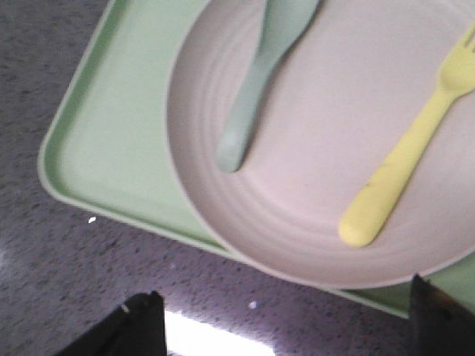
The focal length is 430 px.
Seen from the wrist camera, the plate at 322,177 is offset from the fingertips by 2.6 cm to the right.
Before approaching the fork at 418,132, the arm must first move 8.2 cm to the right and 1.8 cm up.
From the lens, the plate at 322,177 is about 27.5 cm away.
Projected onto the approach axis, the distance from the fingertips to the fork at 418,132 comes to 16.4 cm.
